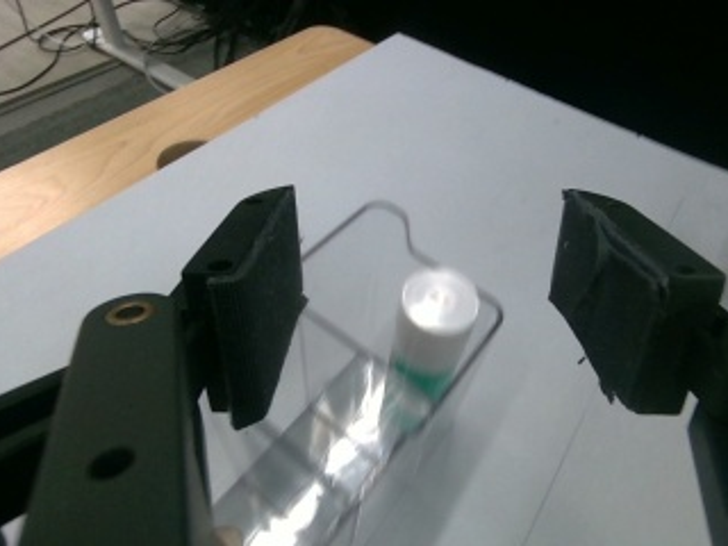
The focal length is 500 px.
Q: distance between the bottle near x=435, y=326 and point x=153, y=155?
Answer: Around 29.4 cm.
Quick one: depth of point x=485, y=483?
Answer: Around 21.6 cm.
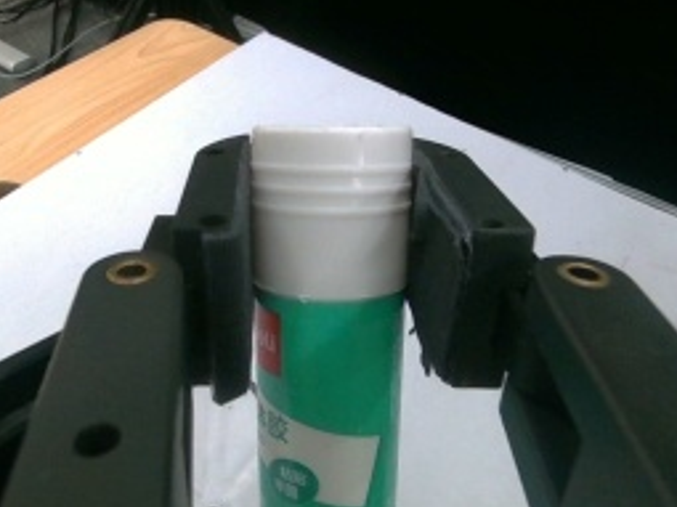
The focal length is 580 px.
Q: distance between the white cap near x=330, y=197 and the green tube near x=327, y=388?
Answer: Around 3.5 cm.
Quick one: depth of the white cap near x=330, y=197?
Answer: Around 9.8 cm.
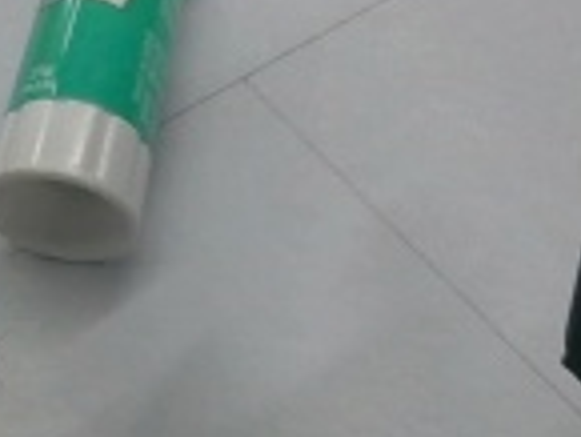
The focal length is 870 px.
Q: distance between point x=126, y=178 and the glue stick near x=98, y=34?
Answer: Around 2.6 cm.
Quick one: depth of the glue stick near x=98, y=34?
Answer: Around 14.1 cm.
